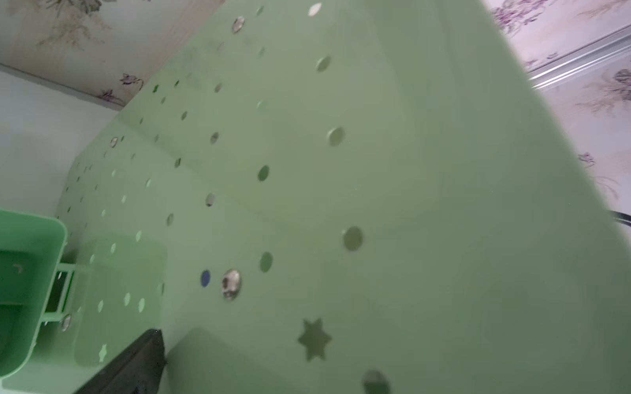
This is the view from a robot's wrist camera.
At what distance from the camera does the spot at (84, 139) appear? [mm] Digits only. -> 293
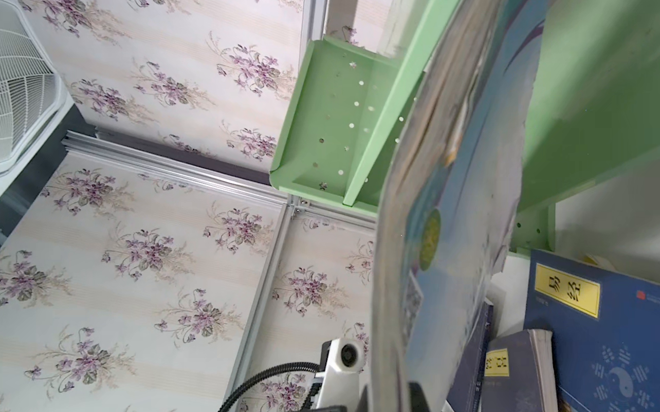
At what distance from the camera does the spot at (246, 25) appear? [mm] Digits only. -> 663
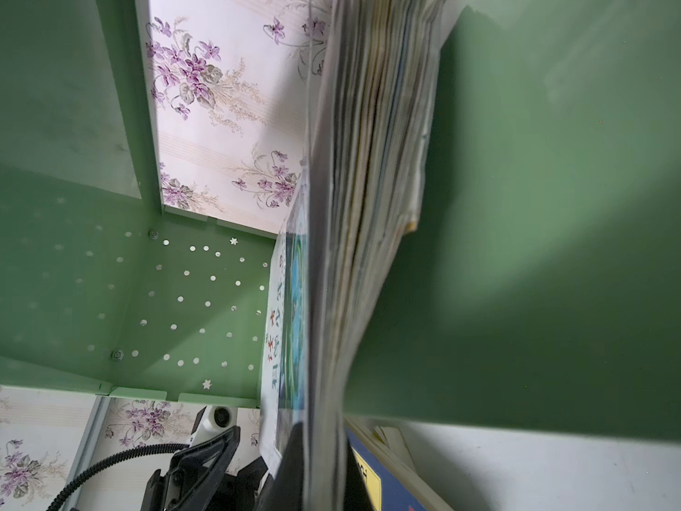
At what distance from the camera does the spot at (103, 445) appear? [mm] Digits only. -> 658
